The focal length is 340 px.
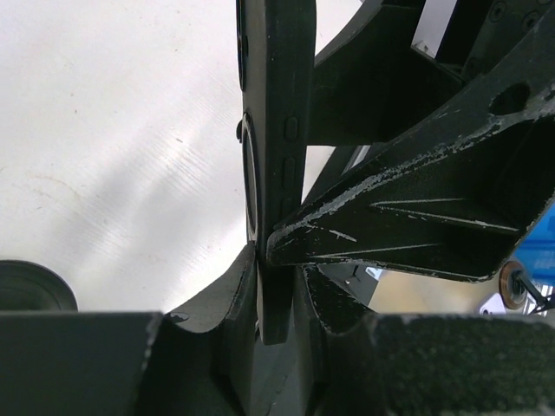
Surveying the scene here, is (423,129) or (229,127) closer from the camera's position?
(423,129)

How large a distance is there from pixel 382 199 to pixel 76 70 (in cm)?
34.9

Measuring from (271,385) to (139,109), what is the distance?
34.6 centimetres

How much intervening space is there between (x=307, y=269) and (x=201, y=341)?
69mm

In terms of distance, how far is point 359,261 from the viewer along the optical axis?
12.1cm

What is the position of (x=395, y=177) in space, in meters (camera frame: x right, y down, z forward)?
(0.034, -0.011, 0.100)

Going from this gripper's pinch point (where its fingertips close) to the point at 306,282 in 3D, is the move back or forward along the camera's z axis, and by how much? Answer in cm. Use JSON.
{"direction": "back", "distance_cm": 4.9}

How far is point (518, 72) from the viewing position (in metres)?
0.087

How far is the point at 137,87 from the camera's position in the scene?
1.170ft

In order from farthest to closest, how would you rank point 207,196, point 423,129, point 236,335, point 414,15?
point 207,196 → point 414,15 → point 423,129 → point 236,335

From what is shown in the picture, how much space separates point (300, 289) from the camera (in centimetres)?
10.3

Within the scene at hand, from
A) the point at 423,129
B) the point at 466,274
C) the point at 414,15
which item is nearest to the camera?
the point at 423,129

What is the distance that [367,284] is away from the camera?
48.4cm

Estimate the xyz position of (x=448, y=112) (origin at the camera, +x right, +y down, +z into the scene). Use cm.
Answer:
(4.8, -2.9, 9.6)

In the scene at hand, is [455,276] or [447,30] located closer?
[455,276]

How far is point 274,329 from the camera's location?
0.482ft

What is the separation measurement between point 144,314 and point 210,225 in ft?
1.166

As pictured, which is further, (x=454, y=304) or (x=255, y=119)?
(x=454, y=304)

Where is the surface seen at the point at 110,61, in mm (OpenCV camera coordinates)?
(-173, -155, 345)

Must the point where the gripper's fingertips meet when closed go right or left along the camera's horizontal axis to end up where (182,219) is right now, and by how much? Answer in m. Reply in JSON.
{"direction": "left", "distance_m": 0.104}

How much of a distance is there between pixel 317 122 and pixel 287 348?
12.73 inches

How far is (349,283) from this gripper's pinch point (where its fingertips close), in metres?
0.342

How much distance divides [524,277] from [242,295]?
0.754 meters

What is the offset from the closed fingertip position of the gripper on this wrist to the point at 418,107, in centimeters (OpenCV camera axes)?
(6.7, -6.7, 1.0)

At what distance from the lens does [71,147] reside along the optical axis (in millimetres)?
323

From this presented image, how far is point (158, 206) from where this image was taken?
35.8 cm

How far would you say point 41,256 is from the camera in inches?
12.02
